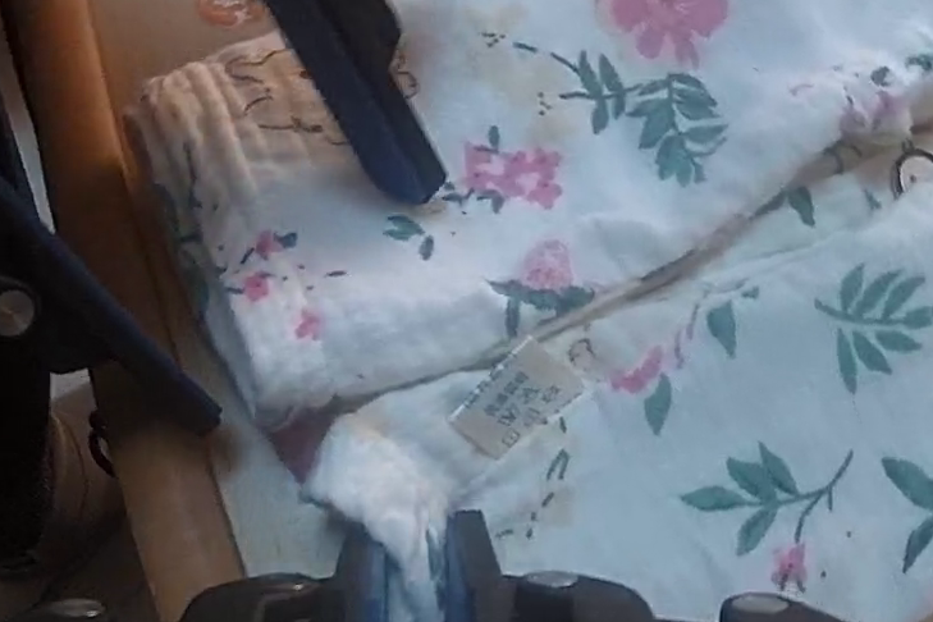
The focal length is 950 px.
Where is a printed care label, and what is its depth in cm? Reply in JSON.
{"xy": [531, 387], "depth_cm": 17.8}
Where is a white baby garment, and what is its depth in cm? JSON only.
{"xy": [617, 87], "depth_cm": 19.8}
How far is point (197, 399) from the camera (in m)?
0.173
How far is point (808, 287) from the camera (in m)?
0.181
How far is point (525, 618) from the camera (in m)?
0.103
